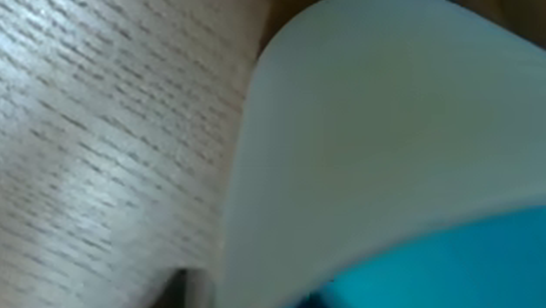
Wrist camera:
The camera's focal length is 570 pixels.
(1) How far would I have to move to get from point (93, 110) to point (117, 152) in a straight line? [centimeters]
Solution: Around 1.3 cm.
(2) At what distance from the camera does point (56, 185) appear? [centimeters]
Solution: Around 14.6 cm.
(3) am i right that point (251, 46) is further from camera than point (117, 192)
(Y/N)
Solution: N.
(4) Estimate depth: point (87, 234). [centimeters]
Solution: Around 15.6 cm.
(5) Camera distance of point (93, 110)? [centimeters]
Solution: Around 13.4 cm.
(6) Estimate the camera's range to point (40, 122). [centimeters]
Solution: Around 13.5 cm.
